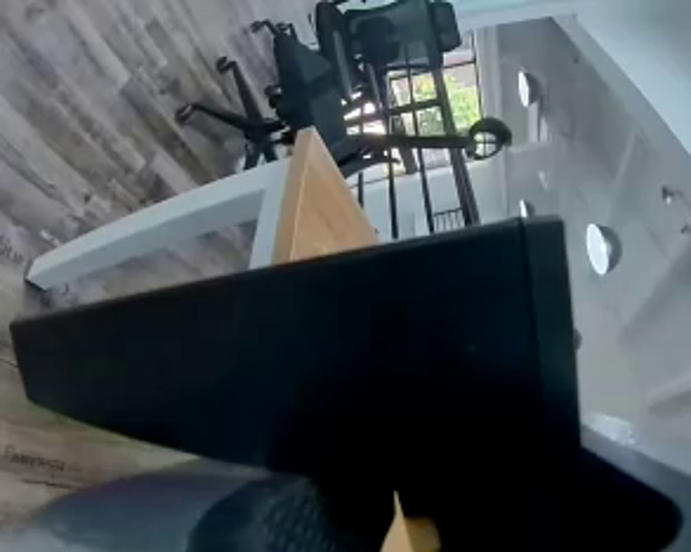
Estimate the distance between the camera and the spot at pixel [590, 291]. Give it in feet. Answer in JSON.
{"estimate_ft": 16.6}
Need depth of the spot at pixel [652, 36] from the camera. Give it in feet. Answer in JSON.
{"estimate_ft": 5.2}
Tell me the distance between the camera and the spot at pixel [666, 267]. Give it in feet. Answer in JSON.
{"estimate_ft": 10.4}
Depth ordering question: the spot at pixel [260, 79] in front of the spot at pixel [647, 251] relative to the camera? Answer in JSON.
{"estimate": true}
Compute the depth of the spot at pixel [211, 135] in camera coordinates. Give it in feet. Answer in JSON.
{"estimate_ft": 4.6}
Is distance camera to the spot at pixel [680, 43] smaller than 2 ft? Answer in JSON.
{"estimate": false}
distance the spot at pixel [260, 79] and the spot at pixel [590, 291]
Give it in feet. Answer in JSON.
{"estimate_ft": 19.0}
